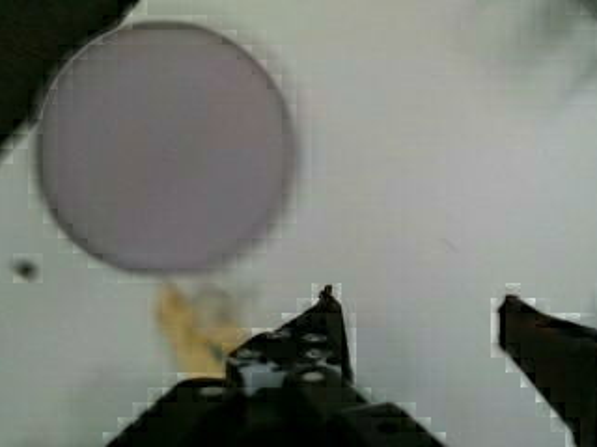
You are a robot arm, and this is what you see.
> At which pixel can you see the round grey-lilac plate, and how far away, in cm?
(165,146), 47.9 cm
> Is the surface at (359,125) in excess of 40 cm from the lens? True or false?
true
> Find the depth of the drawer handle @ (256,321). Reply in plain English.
I can't see the drawer handle here.
